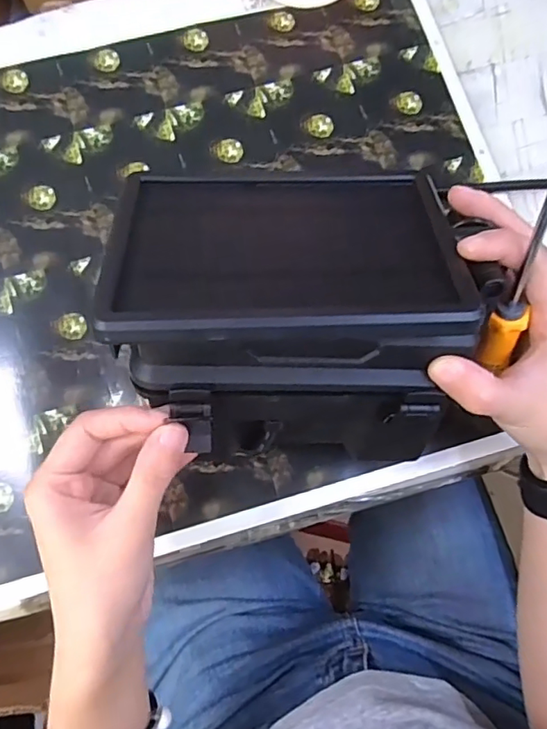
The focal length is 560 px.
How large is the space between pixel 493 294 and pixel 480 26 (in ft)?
1.050

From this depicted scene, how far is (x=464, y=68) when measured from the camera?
0.445 metres

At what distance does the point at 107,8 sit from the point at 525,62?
34.0cm

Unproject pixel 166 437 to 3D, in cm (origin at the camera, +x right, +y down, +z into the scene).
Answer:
(-5.1, 3.5, 26.5)

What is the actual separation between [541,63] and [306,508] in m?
0.397

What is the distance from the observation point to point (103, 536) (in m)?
0.260

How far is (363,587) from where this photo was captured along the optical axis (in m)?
0.556

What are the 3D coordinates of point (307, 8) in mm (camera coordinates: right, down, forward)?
(28, -293, 457)

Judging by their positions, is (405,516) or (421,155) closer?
(421,155)

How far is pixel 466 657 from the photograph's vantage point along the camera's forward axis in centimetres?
46.6

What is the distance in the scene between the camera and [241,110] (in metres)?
0.434

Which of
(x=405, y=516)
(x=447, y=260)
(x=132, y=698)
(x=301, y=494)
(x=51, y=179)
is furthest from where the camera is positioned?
(x=405, y=516)

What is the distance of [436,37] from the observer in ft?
1.474

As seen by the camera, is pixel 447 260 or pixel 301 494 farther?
pixel 301 494

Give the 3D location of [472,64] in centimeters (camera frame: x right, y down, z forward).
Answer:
(15.9, -24.0, 44.5)

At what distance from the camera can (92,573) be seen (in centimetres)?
25.8

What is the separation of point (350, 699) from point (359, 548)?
195 millimetres

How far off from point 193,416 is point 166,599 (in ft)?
1.046

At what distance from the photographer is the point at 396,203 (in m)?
0.287

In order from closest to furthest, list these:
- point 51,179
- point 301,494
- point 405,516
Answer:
point 301,494 < point 51,179 < point 405,516

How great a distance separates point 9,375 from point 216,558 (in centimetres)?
25.9

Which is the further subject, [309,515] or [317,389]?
[309,515]

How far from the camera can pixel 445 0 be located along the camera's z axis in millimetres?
458
